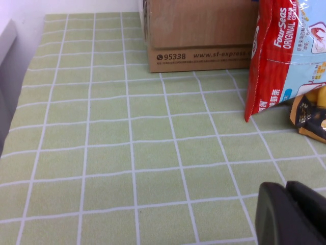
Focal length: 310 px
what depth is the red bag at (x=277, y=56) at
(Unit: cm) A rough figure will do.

That's 32 cm.

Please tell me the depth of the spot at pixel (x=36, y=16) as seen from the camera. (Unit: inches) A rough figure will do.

23 in.

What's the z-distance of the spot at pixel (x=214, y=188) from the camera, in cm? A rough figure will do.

Roughly 29 cm.

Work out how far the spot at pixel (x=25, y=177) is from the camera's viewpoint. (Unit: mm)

297 mm, roughly.

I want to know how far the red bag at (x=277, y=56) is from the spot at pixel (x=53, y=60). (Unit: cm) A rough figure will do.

The distance is about 31 cm.

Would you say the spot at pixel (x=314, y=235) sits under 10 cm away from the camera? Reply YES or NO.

YES

